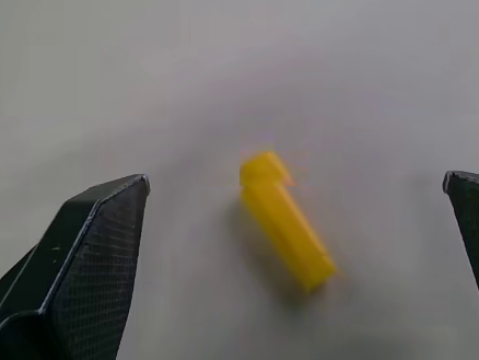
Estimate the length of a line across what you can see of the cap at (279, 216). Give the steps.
Physical size ≈ 3.8 cm
Opposite edges: (249, 157), (315, 288)
Size in the image = √((315 - 249)² + (288 - 157)²) = 147 px
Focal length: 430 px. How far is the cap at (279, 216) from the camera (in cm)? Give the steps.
Distance from the camera = focal length × physical size / size in the image = 430 × 3.8 / 147 = 11.1 cm
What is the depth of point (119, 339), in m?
0.08
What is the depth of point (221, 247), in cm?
10.8
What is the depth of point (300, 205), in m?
0.12
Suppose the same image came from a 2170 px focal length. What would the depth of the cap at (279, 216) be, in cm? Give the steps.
Distance from the camera = focal length × physical size / size in the image = 2170 × 3.8 / 147 = 56.1 cm
